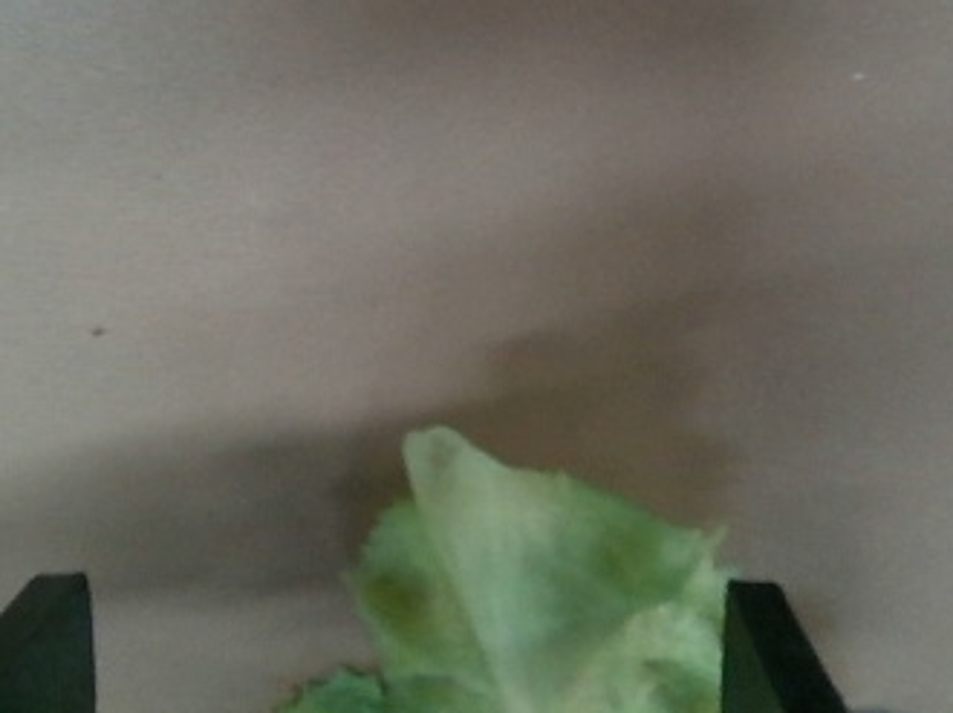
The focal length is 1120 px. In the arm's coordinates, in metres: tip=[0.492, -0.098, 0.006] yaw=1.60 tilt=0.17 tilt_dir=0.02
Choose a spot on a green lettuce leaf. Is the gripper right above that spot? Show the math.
Green lettuce leaf: at (529, 694)
Where the gripper would land: (419, 598)
Error right in the image ≈ 0.015 m
Error up in the image ≈ -0.003 m
Image right, in the arm's axes = (cos(yaw), sin(yaw)) = (cos(1.60), sin(1.60)) = (-0.029, 1.000)
Image up, in the arm's axes = (-sin(yaw), cos(yaw)) = (-1.000, -0.029)
Move = error right × image right + error up × image up = 0.015 × (-0.029, 1.000) + (-0.003) × (-1.000, -0.029) = (0.003, 0.015) m
New position = tip + move = (0.492, -0.098) + (0.003, 0.015) = (0.495, -0.083) m
Length of the move = √(0.003² + 0.015²) = 0.015 m
Lined up (within 0.02 m)? 0.015 < 0.02, so yes
